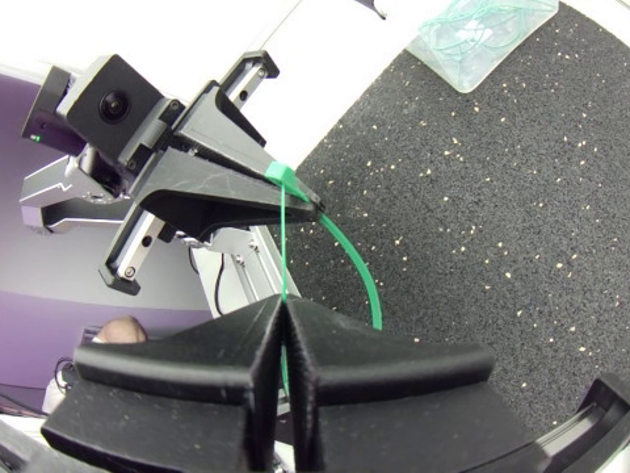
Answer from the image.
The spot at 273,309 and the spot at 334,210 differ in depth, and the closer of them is the spot at 273,309.
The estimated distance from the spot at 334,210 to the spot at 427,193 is 13 cm.
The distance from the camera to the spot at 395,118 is 37 cm.
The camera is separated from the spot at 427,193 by 33 cm.
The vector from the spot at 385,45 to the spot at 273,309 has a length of 47 cm.
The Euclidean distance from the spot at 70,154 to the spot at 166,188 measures 13 cm.
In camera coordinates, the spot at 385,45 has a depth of 40 cm.
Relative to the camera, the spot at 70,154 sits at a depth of 16 cm.
